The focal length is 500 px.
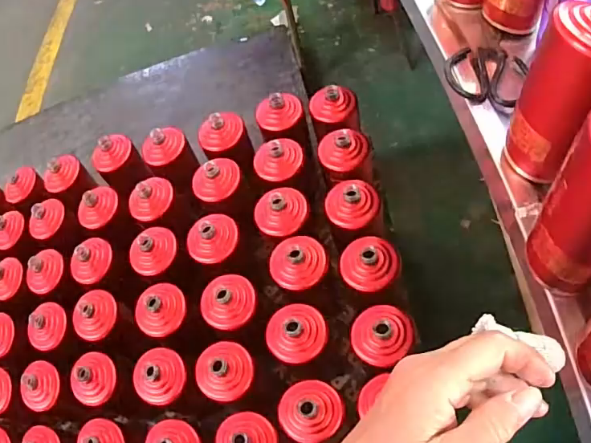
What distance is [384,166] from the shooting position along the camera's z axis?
128.8 cm

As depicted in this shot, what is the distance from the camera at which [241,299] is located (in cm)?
65.4

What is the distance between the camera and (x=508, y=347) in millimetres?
220

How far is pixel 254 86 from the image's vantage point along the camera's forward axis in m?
1.387

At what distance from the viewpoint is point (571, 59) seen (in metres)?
0.332

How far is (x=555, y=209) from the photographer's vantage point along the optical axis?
325 millimetres

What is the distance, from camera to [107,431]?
0.585 m

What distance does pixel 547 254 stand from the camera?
1.178 feet
